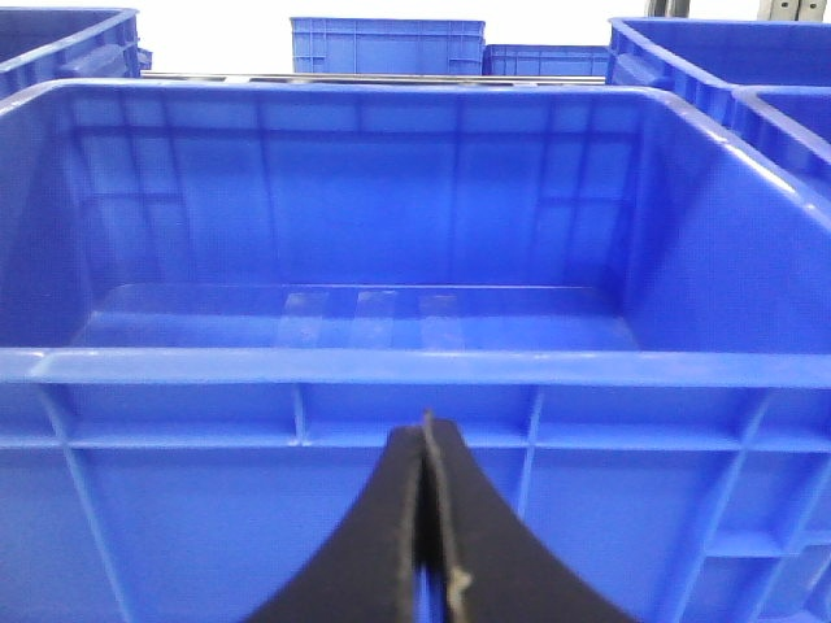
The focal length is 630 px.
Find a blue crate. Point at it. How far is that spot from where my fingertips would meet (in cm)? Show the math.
Where the fingertips would meet: pixel (424, 470), depth ≈ 11.7 cm
Blue crate: pixel (330, 46), depth ≈ 115.5 cm
Forward = object depth − fingertip depth = 115.5 − 11.7 = 103.8 cm
Right of the fingertips ≈ -16.4 cm
Down from the fingertips ≈ -48.7 cm
Total distance = √(forward² + right² + down²) = √(103.8² + (-16.4)² + (-48.7)²) = 115.8 cm
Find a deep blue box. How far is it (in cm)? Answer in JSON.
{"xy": [108, 42], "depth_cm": 59.1}
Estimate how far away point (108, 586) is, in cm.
21.3
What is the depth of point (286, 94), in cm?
41.9
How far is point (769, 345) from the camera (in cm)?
28.3
